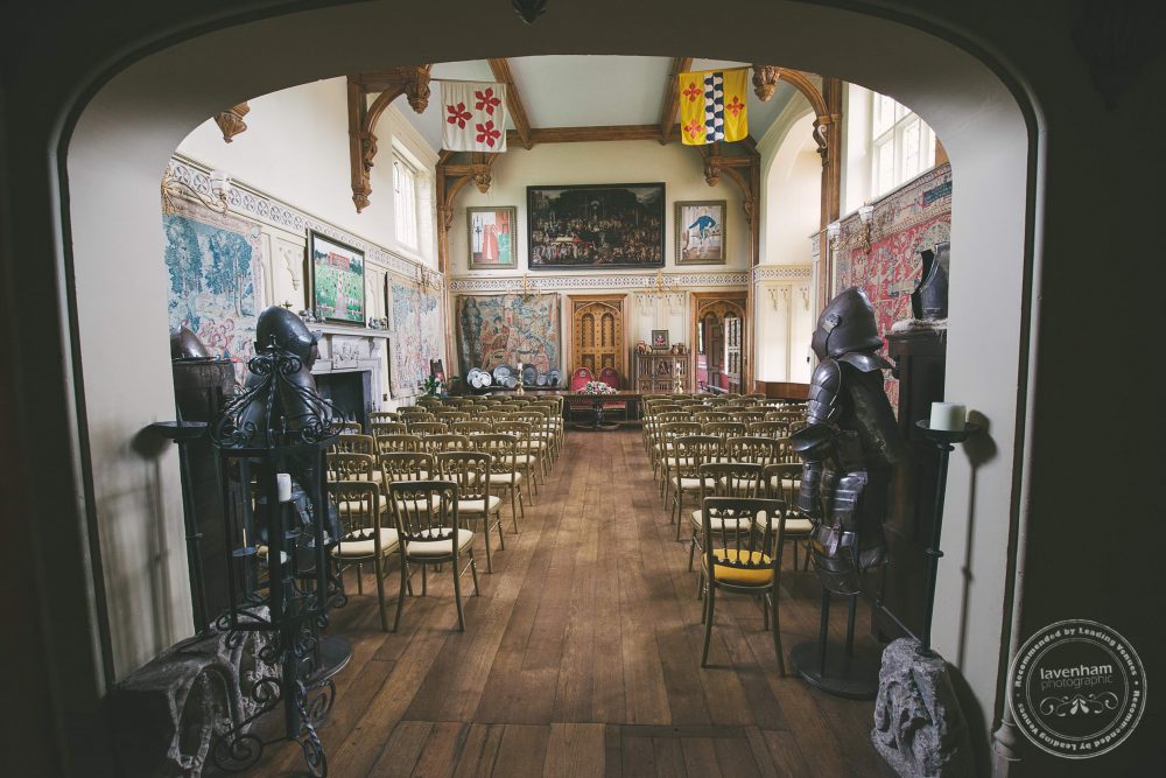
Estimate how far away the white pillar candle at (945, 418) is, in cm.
180.2
